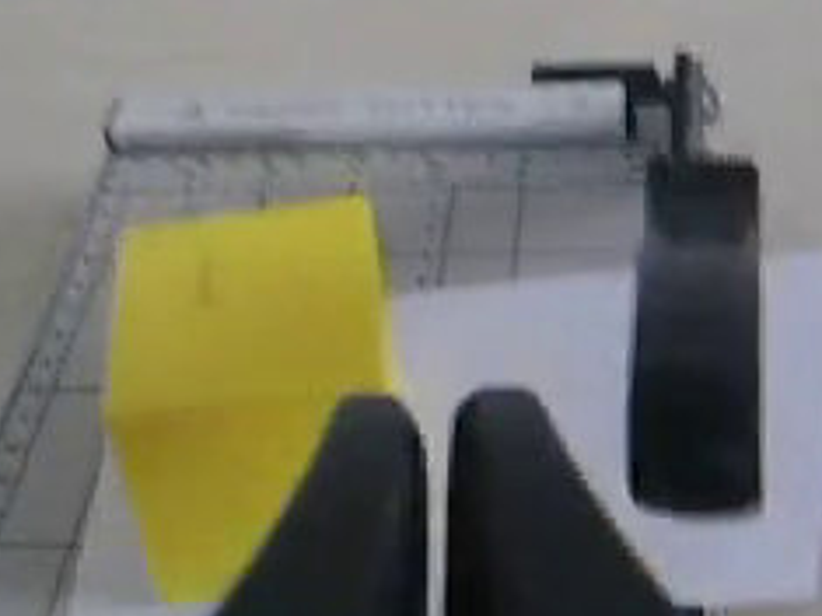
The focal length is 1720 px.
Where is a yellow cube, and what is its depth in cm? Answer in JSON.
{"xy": [250, 316], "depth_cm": 37.9}
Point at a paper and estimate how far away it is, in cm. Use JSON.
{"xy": [529, 334], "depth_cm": 44.8}
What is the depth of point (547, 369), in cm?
43.8
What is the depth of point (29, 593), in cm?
39.9
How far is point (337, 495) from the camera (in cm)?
9.8
